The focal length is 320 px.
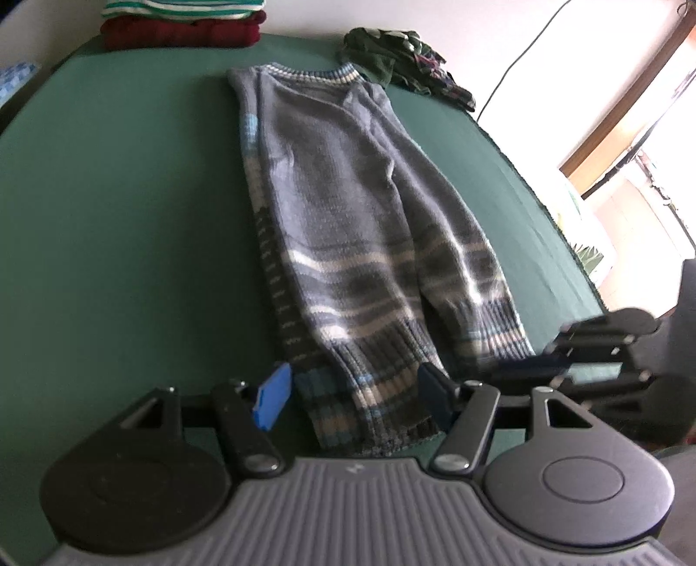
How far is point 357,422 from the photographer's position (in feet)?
0.525

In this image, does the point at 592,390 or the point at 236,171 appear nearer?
the point at 592,390

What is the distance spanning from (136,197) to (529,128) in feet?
4.038

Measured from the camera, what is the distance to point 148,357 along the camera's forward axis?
147 millimetres

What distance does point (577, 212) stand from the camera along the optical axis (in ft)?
3.160

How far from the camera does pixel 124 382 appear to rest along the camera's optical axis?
134 mm

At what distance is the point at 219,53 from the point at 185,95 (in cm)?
17.3

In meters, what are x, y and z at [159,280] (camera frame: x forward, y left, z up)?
(0.173, 0.123, 0.006)

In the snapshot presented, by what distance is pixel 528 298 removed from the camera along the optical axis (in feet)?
1.018

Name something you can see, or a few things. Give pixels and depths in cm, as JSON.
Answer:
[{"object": "green table", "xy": [122, 209], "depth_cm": 18.5}]

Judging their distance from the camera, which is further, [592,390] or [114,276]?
[114,276]

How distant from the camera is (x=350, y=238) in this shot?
0.755 ft

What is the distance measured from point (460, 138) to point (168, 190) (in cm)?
45.3

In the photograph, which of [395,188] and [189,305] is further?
[395,188]

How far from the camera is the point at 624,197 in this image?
1841 mm

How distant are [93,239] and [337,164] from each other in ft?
0.679

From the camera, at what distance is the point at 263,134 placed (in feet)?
0.847

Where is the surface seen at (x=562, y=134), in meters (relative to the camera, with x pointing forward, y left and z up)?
(1.038, -0.849, 0.644)
